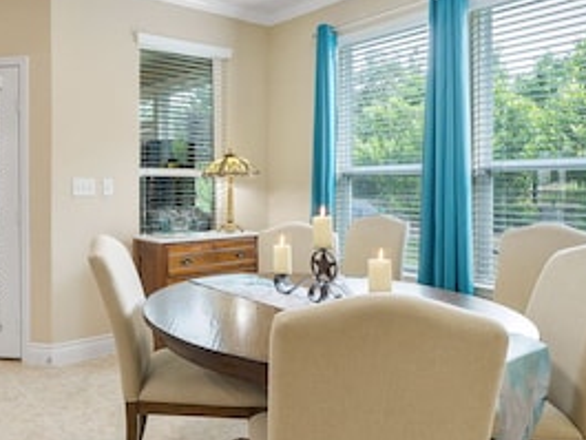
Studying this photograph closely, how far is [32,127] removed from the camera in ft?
10.4

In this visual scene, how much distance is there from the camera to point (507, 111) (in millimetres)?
3399

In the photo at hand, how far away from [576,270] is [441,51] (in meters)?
1.81

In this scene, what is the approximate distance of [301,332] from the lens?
112 centimetres

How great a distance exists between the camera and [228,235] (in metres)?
3.85

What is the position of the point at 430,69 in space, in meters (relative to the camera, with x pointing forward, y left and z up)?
(3.47, -0.77, 0.94)

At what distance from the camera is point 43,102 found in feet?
10.3

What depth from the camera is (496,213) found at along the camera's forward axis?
11.5 ft

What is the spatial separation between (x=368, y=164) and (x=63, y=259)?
2.31 meters

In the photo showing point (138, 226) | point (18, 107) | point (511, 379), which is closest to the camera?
point (511, 379)

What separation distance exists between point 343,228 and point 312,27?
5.32 feet

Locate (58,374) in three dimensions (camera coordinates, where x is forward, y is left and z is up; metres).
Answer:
(3.11, 1.51, -0.98)

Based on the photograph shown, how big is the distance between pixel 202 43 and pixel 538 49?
224cm

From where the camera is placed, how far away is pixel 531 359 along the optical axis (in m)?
1.63

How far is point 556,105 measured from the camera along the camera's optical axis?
10.6 ft

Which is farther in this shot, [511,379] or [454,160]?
[454,160]

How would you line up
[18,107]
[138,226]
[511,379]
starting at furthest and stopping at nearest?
[138,226] → [18,107] → [511,379]

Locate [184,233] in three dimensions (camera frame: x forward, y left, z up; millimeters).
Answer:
(4030, 897, -98)

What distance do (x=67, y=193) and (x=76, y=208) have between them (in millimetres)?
126

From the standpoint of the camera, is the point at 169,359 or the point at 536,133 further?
the point at 536,133

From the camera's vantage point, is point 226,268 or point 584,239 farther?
point 226,268

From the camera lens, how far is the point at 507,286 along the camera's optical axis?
2766 mm

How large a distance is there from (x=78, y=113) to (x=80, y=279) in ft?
3.76
